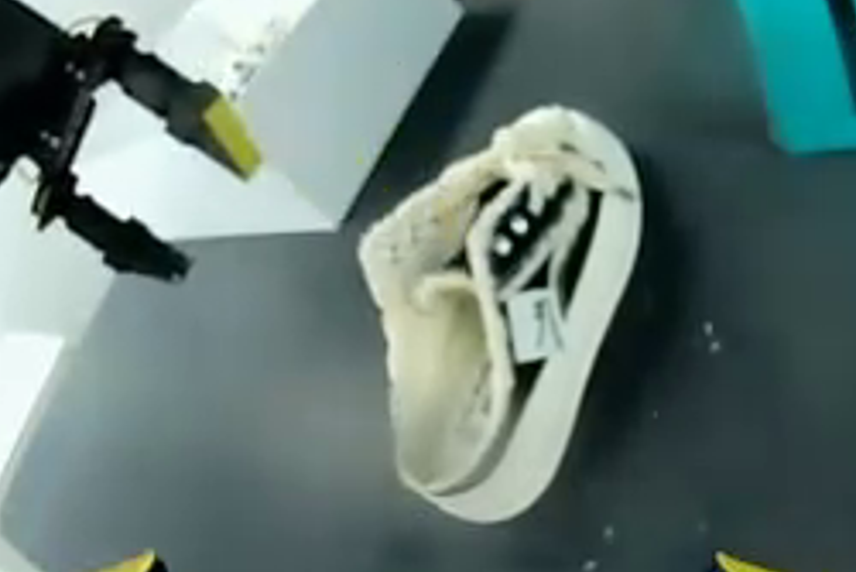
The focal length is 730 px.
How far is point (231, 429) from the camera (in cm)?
53.9
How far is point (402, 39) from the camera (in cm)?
64.9
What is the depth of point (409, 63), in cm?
65.7
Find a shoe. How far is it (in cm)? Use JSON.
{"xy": [494, 275], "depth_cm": 34.6}
